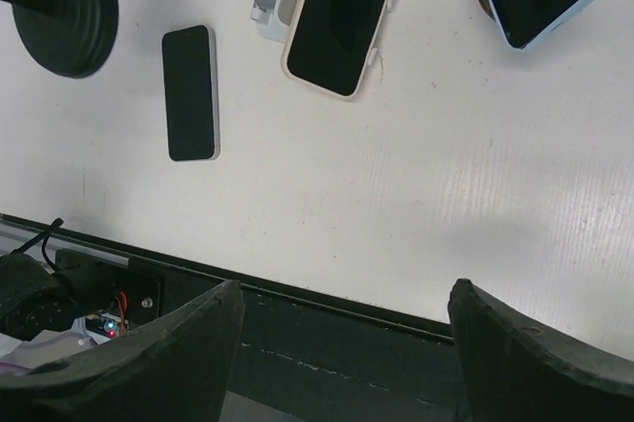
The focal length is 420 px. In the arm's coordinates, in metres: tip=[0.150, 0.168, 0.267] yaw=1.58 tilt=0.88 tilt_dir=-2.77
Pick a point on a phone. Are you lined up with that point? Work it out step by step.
Phone: pixel (188, 44)
Going straight down, the gripper lands at: (458, 237)
Gap right in the image ≈ -0.296 m
Gap up in the image ≈ 0.208 m
Image right, in the arm's axes = (cos(yaw), sin(yaw)) = (cos(1.58), sin(1.58)) = (-0.009, 1.000)
Image up, in the arm's axes = (-sin(yaw), cos(yaw)) = (-1.000, -0.009)
Move = gap right × image right + gap up × image up = -0.296 × (-0.009, 1.000) + 0.208 × (-1.000, -0.009) = (-0.205, -0.298) m
Goal = tip + move = (0.150, 0.168) + (-0.205, -0.298) = (-0.055, -0.130) m
Length of the move = √((-0.205)² + (-0.298)²) = 0.362 m
Lined up (within 0.02 m)? 0.362 ≥ 0.02, so no
